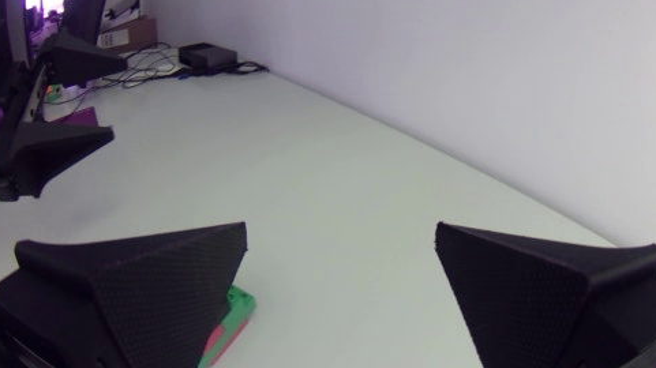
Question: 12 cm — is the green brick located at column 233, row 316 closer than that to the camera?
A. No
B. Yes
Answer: A

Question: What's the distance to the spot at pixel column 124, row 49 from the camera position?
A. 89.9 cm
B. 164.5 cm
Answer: B

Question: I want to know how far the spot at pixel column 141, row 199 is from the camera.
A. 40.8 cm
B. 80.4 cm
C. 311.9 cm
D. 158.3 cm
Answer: A

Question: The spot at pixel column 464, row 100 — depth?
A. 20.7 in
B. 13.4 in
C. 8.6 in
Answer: A

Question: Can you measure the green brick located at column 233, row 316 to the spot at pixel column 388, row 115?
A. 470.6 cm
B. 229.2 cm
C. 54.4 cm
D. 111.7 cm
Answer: C

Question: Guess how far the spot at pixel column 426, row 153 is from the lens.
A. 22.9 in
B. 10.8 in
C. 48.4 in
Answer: A

